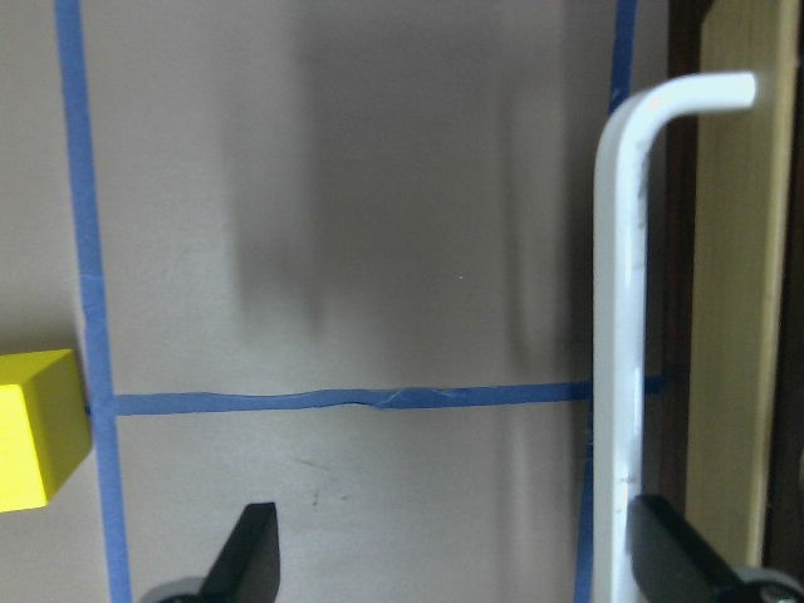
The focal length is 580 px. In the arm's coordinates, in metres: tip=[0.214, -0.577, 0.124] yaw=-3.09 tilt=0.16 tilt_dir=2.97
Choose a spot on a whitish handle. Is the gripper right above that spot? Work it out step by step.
Whitish handle: at (632, 128)
Going straight down, the gripper lands at: (390, 381)
Offset right in the image ~ 0.049 m
Offset up in the image ~ 0.103 m
Image right, in the arm's axes = (cos(yaw), sin(yaw)) = (cos(-3.09), sin(-3.09)) = (-0.999, -0.052)
Image up, in the arm's axes = (-sin(yaw), cos(yaw)) = (0.052, -0.999)
Move = offset right * image right + offset up * image up = 0.049 * (-0.999, -0.052) + 0.103 * (0.052, -0.999) = (-0.044, -0.105) m
Target = tip + move = (0.214, -0.577) + (-0.044, -0.105) = (0.170, -0.682) m
Distance to move = sqrt((-0.044)**2 + (-0.105)**2) = 0.114 m
Lined up (within 0.02 m)? 0.114 >= 0.02, so no
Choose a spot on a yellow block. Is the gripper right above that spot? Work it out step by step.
Yellow block: at (45, 440)
Going straight down, the gripper lands at: (390, 381)
Offset right in the image ~ -0.141 m
Offset up in the image ~ -0.003 m
Image right, in the arm's axes = (cos(yaw), sin(yaw)) = (cos(-3.09), sin(-3.09)) = (-0.999, -0.052)
Image up, in the arm's axes = (-sin(yaw), cos(yaw)) = (0.052, -0.999)
Move = offset right * image right + offset up * image up = -0.141 * (-0.999, -0.052) + (-0.003) * (0.052, -0.999) = (0.141, 0.010) m
Target = tip + move = (0.214, -0.577) + (0.141, 0.010) = (0.355, -0.567) m
Distance to move = sqrt(0.141**2 + 0.010**2) = 0.141 m
Lined up (within 0.02 m)? 0.141 >= 0.02, so no
